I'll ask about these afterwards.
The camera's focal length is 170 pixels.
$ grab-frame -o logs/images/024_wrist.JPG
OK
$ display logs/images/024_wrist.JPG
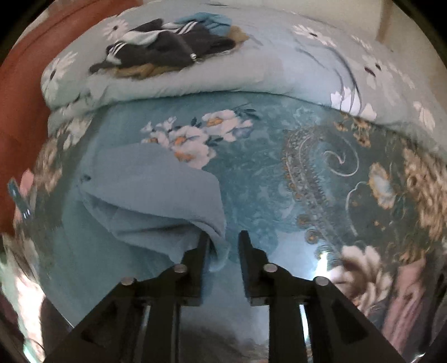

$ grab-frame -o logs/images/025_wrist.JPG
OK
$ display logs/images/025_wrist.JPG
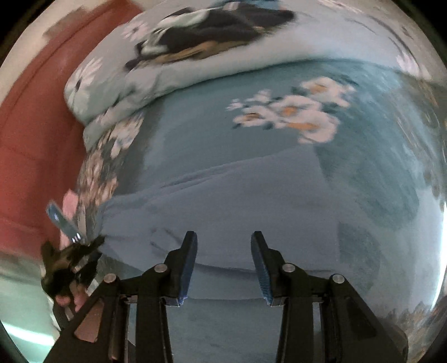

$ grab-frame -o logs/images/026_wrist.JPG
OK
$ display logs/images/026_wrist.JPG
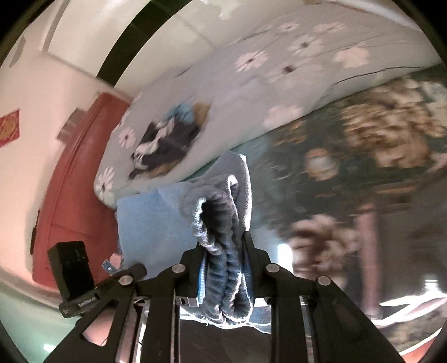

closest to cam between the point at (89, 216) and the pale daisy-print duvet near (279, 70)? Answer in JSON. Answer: {"result": "pale daisy-print duvet near (279, 70)"}
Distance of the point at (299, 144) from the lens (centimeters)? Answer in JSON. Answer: {"result_cm": 38.0}
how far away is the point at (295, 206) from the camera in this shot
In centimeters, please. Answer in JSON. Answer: {"result_cm": 33.9}
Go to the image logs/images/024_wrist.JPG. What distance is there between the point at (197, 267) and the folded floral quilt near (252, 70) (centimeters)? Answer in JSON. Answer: {"result_cm": 35.9}
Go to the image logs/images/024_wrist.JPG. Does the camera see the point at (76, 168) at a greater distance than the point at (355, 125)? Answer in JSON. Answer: {"result": true}
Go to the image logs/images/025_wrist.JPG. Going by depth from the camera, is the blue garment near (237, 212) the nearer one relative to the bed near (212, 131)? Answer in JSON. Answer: {"result": true}
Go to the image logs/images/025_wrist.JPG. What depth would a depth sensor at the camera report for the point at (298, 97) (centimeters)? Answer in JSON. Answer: {"result_cm": 22.8}
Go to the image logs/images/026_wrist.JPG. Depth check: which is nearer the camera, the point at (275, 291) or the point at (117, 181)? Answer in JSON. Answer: {"result": "point at (275, 291)"}
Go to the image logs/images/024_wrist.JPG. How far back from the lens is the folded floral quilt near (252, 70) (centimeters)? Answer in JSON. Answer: {"result_cm": 28.4}
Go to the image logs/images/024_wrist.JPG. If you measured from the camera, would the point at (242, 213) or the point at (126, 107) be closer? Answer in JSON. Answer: {"result": "point at (242, 213)"}
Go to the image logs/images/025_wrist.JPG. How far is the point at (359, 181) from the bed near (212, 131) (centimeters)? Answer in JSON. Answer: {"result_cm": 24.0}
